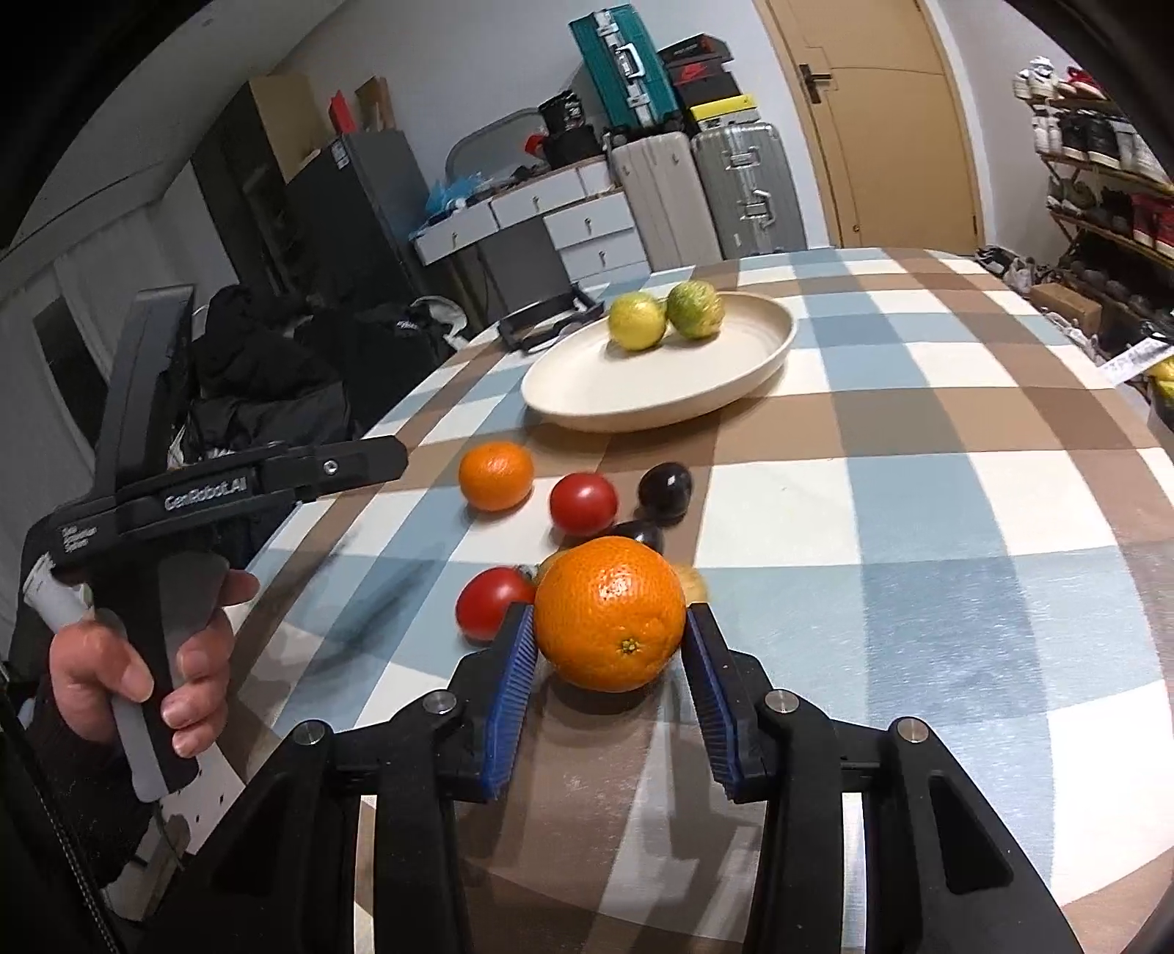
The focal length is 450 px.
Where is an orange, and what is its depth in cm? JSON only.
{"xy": [609, 604], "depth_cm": 11.0}
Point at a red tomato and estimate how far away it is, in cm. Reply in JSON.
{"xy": [483, 604], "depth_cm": 16.3}
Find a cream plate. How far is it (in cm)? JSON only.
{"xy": [588, 385], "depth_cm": 33.0}
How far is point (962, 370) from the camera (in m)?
0.21
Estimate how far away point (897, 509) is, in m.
0.16
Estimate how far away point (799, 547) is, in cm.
16.4
